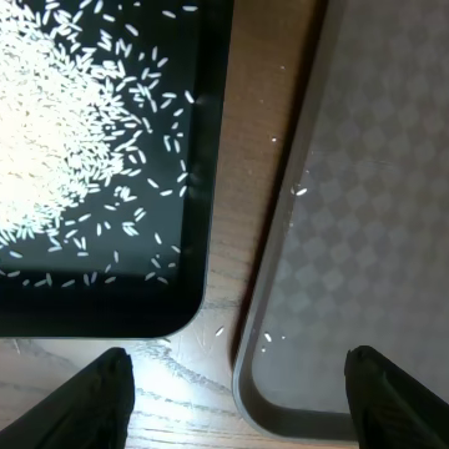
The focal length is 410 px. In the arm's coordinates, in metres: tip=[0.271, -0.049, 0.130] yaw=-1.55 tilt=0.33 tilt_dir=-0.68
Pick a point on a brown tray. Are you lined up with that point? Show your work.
Brown tray: pixel (445, 212)
Spot straight below the gripper: (181, 236)
Offset right in the image ≈ 0.167 m
Offset up in the image ≈ 0.009 m
Image right, in the arm's axes = (cos(yaw), sin(yaw)) = (cos(-1.55), sin(-1.55)) = (0.021, -1.000)
Image up, in the arm's axes = (-sin(yaw), cos(yaw)) = (1.000, 0.021)
Move = offset right × image right + offset up × image up = 0.167 × (0.021, -1.000) + 0.009 × (1.000, 0.021) = (0.013, -0.167) m
New position = tip + move = (0.271, -0.049) + (0.013, -0.167) = (0.284, -0.216) m
Length of the move = √(0.013² + (-0.167)²) = 0.168 m
Lined up (within 0.02 m)? 0.168 ≥ 0.02, so no
